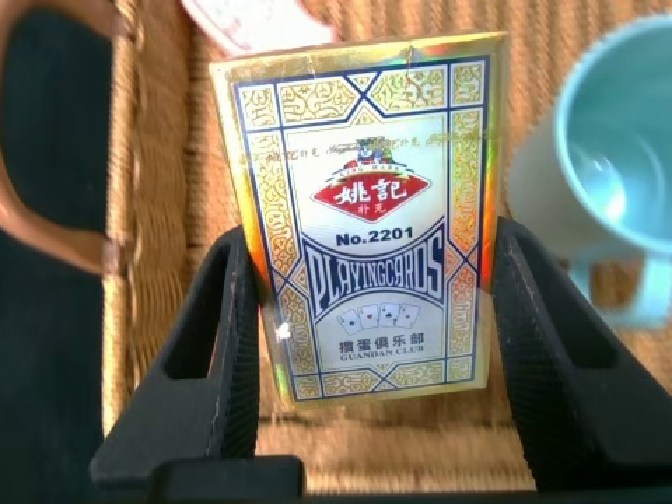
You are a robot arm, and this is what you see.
Q: How far is the surface at <567, 31> from me, looking through this camera?
A) 0.252 metres
B) 0.053 metres
C) 0.115 metres
A: A
Q: How far is the playing-card box at <367, 226> from me, looking through this camera?
A) 0.053 metres
B) 0.075 metres
C) 0.105 metres
A: C
Q: How far is the surface at <172, 234> from me, looking through this camera?
A) 0.383 metres
B) 0.153 metres
C) 0.242 metres
A: C
